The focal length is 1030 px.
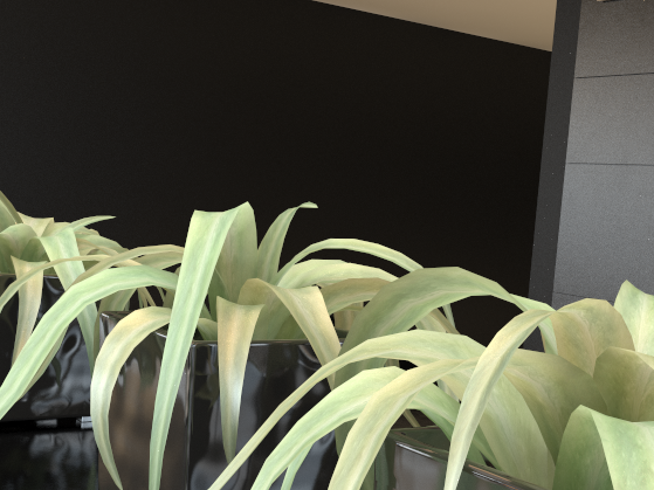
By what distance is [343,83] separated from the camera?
7894 mm

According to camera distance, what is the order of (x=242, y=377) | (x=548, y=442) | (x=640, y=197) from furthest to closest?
(x=640, y=197), (x=242, y=377), (x=548, y=442)

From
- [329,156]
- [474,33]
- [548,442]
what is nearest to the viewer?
[548,442]

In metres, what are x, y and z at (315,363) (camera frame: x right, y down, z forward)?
(-0.01, 0.08, 0.69)

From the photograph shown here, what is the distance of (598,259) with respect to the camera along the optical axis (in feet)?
13.2

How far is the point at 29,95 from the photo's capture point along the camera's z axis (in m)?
6.60

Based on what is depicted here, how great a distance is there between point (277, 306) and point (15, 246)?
1.36 ft

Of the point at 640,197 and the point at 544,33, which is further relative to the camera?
the point at 544,33

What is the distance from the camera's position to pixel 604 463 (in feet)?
1.19

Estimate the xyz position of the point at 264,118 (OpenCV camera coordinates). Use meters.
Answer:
(-0.44, -0.91, 7.55)

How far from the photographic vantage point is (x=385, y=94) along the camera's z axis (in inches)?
320

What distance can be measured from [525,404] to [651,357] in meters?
0.09

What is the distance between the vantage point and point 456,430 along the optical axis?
0.30 m

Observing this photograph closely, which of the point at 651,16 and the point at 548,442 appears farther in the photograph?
the point at 651,16

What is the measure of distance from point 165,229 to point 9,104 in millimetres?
1306

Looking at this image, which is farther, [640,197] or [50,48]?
[50,48]

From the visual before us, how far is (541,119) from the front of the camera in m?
9.08

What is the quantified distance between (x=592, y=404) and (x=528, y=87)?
8839 mm

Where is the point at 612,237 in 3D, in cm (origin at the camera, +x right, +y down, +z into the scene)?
(111, -3, 397)

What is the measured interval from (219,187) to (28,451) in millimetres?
6520

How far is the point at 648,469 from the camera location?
0.27 meters

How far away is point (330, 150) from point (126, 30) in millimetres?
1776

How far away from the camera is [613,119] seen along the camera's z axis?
157 inches
